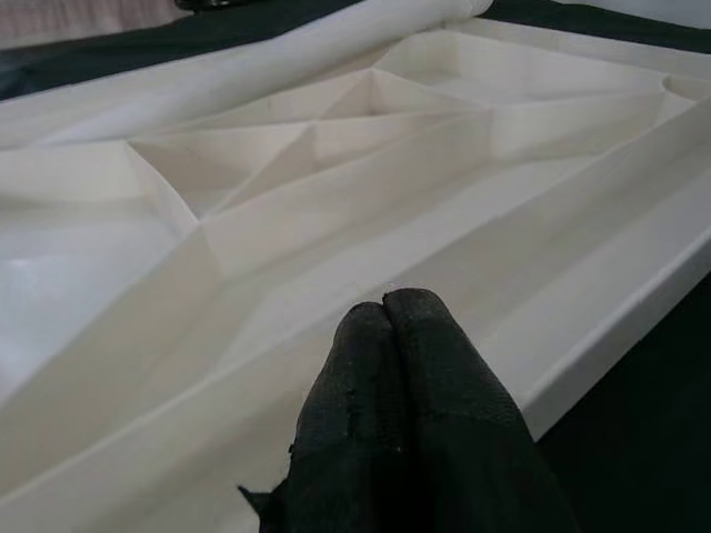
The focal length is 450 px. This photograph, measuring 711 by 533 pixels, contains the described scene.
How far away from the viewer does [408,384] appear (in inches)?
2.64

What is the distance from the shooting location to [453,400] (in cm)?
6.1

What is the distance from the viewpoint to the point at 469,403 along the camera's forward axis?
0.06 metres

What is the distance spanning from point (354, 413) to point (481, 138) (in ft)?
0.61

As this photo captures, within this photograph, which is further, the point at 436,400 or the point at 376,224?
the point at 376,224

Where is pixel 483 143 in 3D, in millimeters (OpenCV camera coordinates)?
(63, -60, 218)

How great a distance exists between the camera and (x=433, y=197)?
0.672 feet

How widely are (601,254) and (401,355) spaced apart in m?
0.12

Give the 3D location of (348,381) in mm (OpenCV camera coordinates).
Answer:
(-1, 17, 67)

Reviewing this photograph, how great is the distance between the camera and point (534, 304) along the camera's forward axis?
0.476 feet

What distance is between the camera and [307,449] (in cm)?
6.3

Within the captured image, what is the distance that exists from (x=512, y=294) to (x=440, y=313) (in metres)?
0.08

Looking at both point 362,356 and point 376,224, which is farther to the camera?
point 376,224

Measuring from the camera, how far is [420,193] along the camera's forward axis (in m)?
0.20

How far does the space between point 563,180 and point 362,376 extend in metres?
0.13

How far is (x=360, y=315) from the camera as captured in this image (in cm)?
8.5

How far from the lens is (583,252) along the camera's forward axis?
0.538 feet

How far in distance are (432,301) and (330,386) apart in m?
0.03

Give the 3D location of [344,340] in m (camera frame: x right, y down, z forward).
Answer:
(-0.002, 0.013, 0.079)

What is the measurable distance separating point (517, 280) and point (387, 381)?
0.10 m
